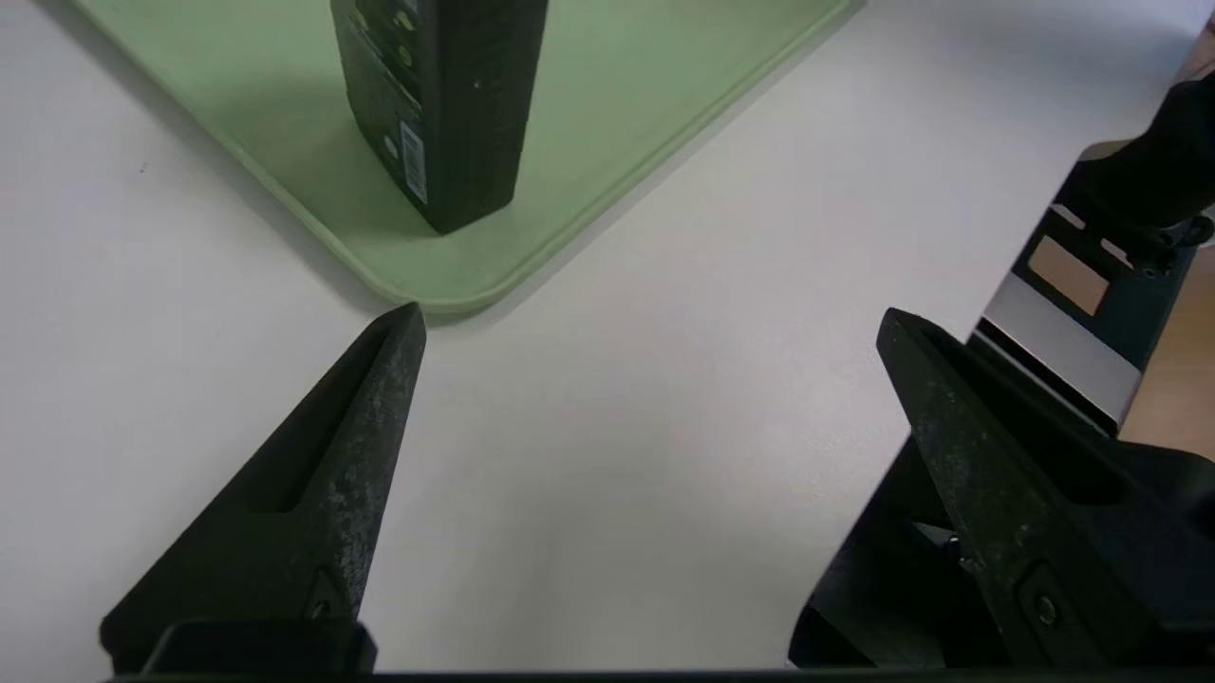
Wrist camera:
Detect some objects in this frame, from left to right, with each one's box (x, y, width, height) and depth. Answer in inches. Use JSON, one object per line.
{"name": "green tray", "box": [74, 0, 783, 313], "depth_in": 10.4}
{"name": "black box", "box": [331, 0, 216, 233], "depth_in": 6.1}

